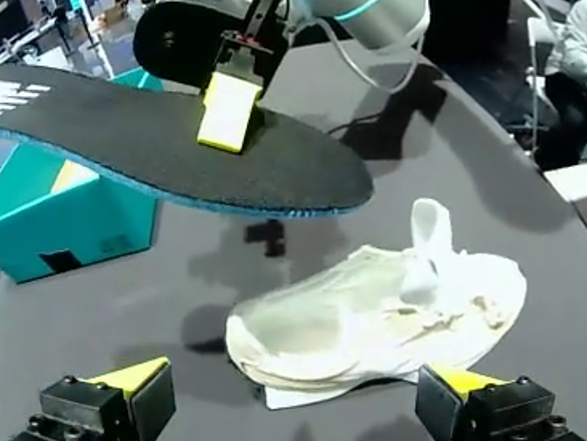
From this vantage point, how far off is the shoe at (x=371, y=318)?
225 mm

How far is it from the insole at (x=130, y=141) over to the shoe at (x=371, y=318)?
186 mm

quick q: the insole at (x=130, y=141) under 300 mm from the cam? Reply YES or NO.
YES

